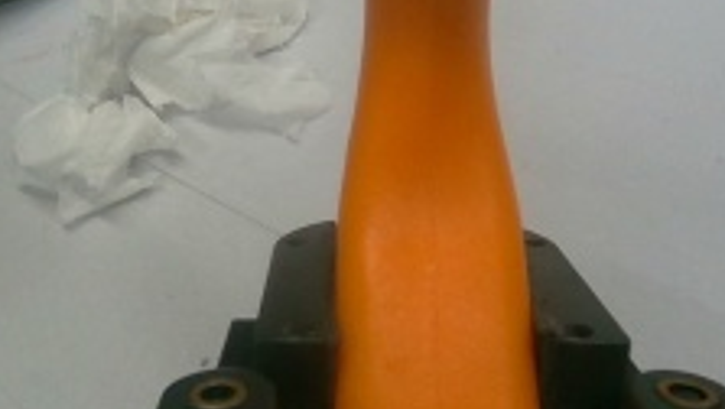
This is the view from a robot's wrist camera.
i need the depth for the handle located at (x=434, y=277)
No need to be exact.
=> 8 centimetres
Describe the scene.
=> A smooth orange object, narrower toward the top, sits between two dark gripper jaws. Behind it is a pale, flat surface with crumpled white tissue-like pieces at the upper left.
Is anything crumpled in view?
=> Yes, there are crumpled white pieces at the upper left.
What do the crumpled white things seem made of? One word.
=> Paper
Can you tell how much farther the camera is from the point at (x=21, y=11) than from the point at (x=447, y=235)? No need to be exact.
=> 29 centimetres
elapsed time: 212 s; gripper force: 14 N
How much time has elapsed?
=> 212 seconds
